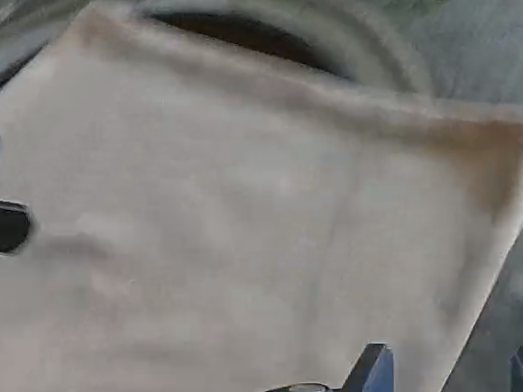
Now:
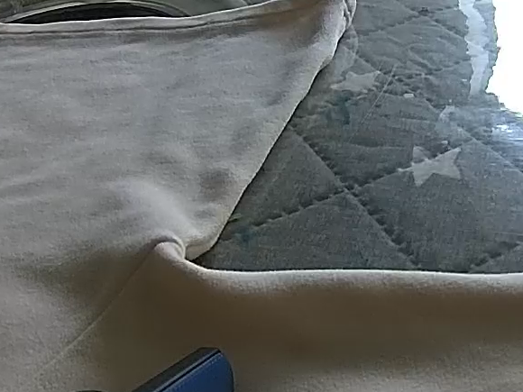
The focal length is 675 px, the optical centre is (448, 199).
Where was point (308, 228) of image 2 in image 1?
out of view
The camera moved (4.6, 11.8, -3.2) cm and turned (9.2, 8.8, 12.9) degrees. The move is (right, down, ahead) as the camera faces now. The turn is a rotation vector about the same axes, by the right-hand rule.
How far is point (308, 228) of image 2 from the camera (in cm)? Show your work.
Same point in image 1: out of view, so can't triangulate
Depth ≈ 20.8 cm
